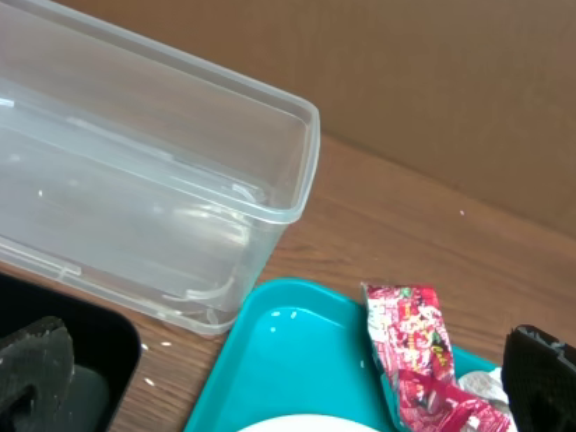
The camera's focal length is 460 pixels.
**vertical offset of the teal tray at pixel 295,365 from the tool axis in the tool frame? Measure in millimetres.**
down 163mm

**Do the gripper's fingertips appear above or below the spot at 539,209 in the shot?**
below

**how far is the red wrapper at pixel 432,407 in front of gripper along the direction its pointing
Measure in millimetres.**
113mm

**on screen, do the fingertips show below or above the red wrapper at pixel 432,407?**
above

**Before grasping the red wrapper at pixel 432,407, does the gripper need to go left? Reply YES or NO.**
NO

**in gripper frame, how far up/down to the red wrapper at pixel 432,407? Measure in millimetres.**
down 167mm

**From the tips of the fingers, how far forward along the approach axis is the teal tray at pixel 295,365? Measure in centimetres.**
14.1cm

